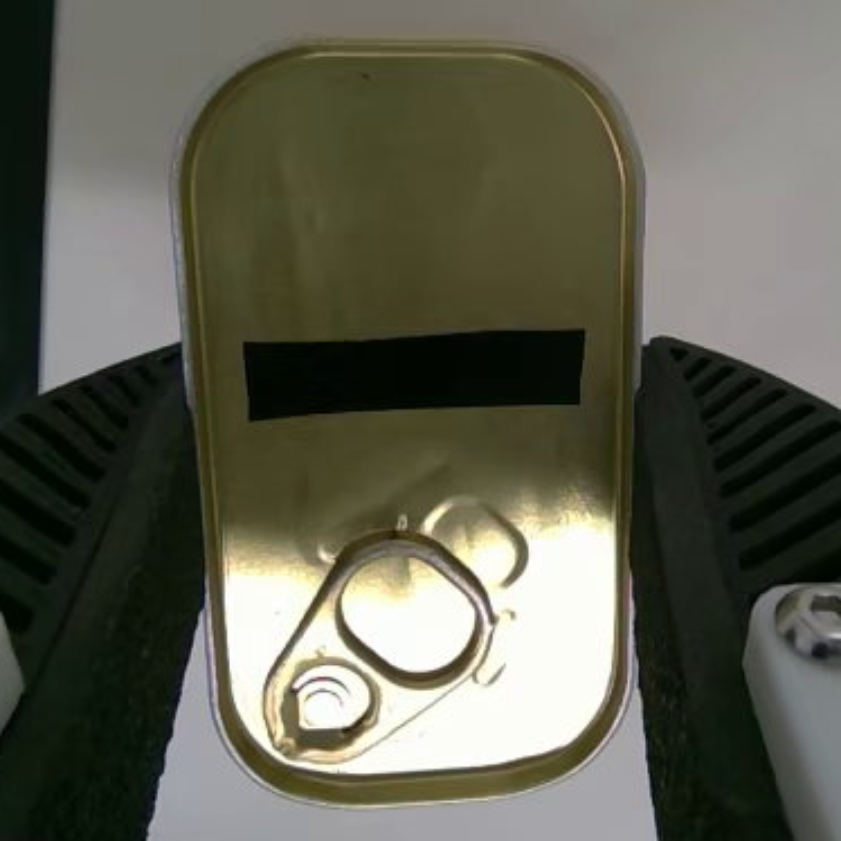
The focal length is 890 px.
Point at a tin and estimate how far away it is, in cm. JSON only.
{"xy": [405, 214], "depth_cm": 10.5}
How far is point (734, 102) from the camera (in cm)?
20.7
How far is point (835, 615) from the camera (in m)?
0.066
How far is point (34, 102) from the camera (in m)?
0.187
